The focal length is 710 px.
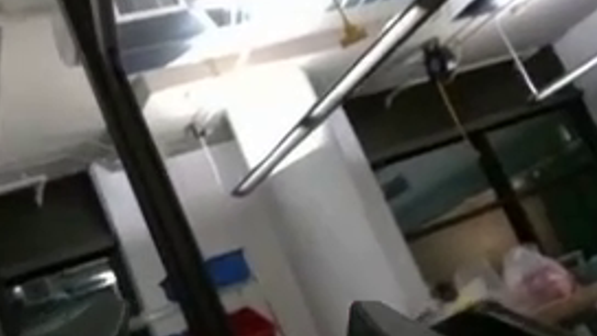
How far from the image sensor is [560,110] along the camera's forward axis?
5652 millimetres

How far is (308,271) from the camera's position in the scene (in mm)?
4867

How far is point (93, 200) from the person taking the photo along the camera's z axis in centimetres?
470.9

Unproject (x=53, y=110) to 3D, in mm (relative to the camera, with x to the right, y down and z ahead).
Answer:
(-1367, -321, 3826)

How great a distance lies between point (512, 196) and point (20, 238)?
341.0 cm

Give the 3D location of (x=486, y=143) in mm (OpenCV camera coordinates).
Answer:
(1309, -162, 5424)

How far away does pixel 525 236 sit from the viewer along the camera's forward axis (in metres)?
5.21

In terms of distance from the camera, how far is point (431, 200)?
5169 millimetres

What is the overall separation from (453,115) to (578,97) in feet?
3.27

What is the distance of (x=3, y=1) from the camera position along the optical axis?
9.485 ft

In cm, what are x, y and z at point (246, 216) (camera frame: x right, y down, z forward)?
(-37.0, 33.3, 486.4)

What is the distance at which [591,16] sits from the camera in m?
5.57

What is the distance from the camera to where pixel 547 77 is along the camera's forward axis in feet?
18.66

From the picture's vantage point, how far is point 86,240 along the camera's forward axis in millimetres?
4587
